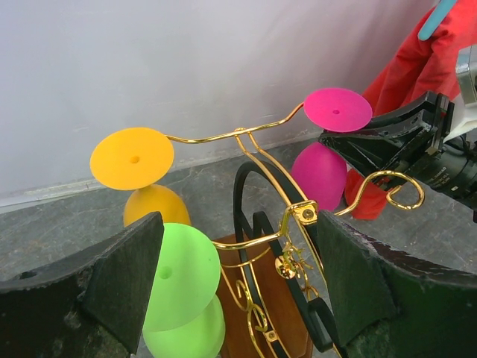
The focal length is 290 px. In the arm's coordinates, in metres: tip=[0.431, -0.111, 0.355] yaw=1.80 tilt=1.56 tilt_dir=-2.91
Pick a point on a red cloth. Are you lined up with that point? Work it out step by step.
Red cloth: at (421, 67)
Spot straight below the gripper: (233, 339)
Error right in the picture ≈ 0.202 m
Error up in the picture ≈ 0.215 m
Picture right, in the arm's axes = (cos(yaw), sin(yaw)) = (cos(1.80), sin(1.80)) = (-0.227, 0.974)
Picture up, in the arm's axes = (-sin(yaw), cos(yaw)) = (-0.974, -0.227)
Move = error right × picture right + error up × picture up = 0.202 × (-0.227, 0.974) + 0.215 × (-0.974, -0.227) = (-0.255, 0.148) m
New position = tip + move = (0.431, -0.111) + (-0.255, 0.148) = (0.176, 0.037) m
Distance to move = √((-0.255)² + 0.148²) = 0.295 m
Lined up (within 0.02 m)? 0.295 ≥ 0.02, so no
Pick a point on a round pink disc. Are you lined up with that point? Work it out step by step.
Round pink disc: at (337, 110)
Spot straight below the gripper: (233, 339)
Error right in the picture ≈ 0.112 m
Error up in the picture ≈ 0.184 m
Picture right, in the arm's axes = (cos(yaw), sin(yaw)) = (cos(1.80), sin(1.80)) = (-0.227, 0.974)
Picture up, in the arm's axes = (-sin(yaw), cos(yaw)) = (-0.974, -0.227)
Move = error right × picture right + error up × picture up = 0.112 × (-0.227, 0.974) + 0.184 × (-0.974, -0.227) = (-0.205, 0.067) m
New position = tip + move = (0.431, -0.111) + (-0.205, 0.067) = (0.226, -0.044) m
Distance to move = √((-0.205)² + 0.067²) = 0.216 m
Lined up (within 0.02 m)? 0.216 ≥ 0.02, so no
